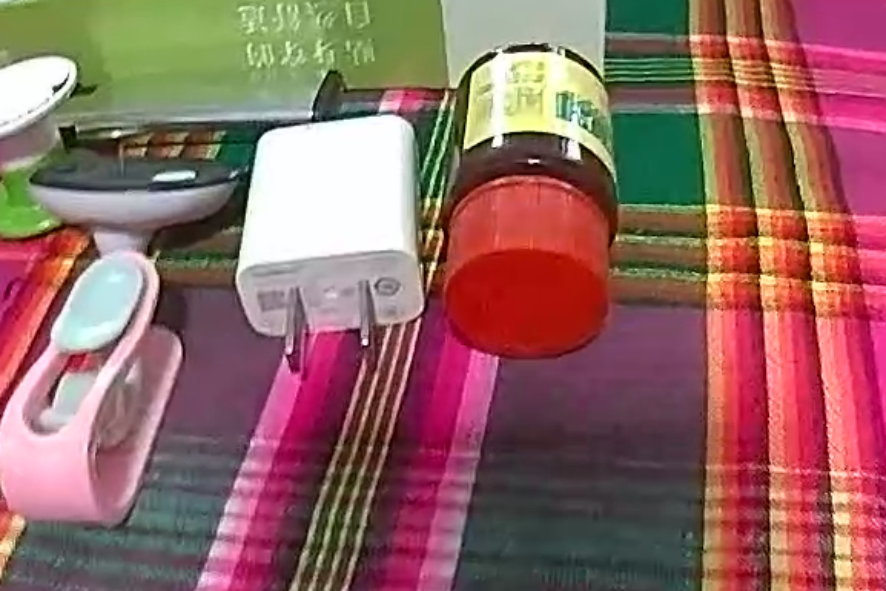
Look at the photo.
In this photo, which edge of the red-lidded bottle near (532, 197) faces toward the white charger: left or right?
left
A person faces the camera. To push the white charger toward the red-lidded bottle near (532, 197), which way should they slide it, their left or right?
left
